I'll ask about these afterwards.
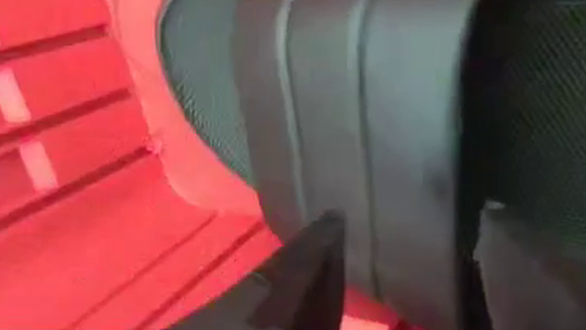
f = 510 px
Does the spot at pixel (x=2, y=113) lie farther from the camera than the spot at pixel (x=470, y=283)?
Yes.

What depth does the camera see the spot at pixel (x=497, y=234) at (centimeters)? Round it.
9

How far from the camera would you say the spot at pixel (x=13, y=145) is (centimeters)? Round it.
21

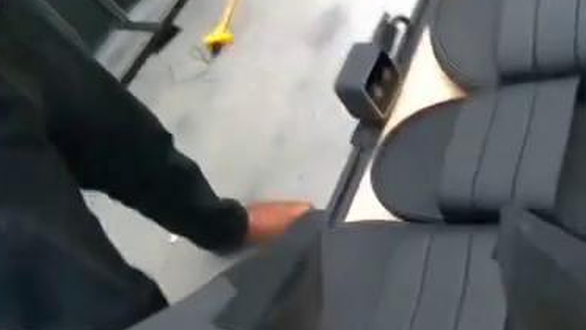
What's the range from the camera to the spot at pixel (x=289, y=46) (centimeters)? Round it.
183

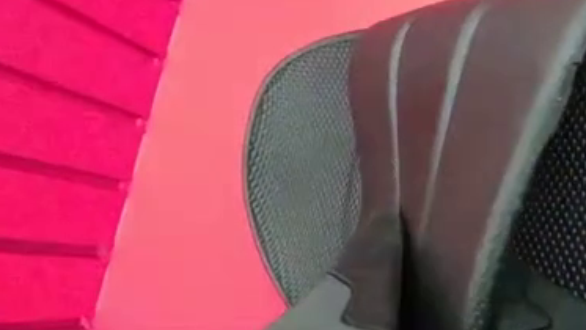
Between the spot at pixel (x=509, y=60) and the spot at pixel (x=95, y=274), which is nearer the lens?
spot at pixel (x=509, y=60)

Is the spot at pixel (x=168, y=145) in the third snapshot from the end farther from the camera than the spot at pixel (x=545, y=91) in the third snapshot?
Yes.

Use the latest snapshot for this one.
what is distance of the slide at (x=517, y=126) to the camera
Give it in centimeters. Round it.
7

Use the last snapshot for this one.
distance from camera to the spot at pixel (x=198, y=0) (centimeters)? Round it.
25

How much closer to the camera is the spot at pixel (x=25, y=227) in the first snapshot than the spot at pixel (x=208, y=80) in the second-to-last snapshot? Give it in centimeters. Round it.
174

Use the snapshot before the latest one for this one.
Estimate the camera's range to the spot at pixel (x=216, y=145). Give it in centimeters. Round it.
174

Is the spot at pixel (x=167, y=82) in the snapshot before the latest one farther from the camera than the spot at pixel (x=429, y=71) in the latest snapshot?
Yes.

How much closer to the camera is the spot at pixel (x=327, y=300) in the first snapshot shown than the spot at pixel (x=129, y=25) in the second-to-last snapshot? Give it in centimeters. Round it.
227

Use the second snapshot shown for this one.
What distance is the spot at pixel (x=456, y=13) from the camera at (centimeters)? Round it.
38

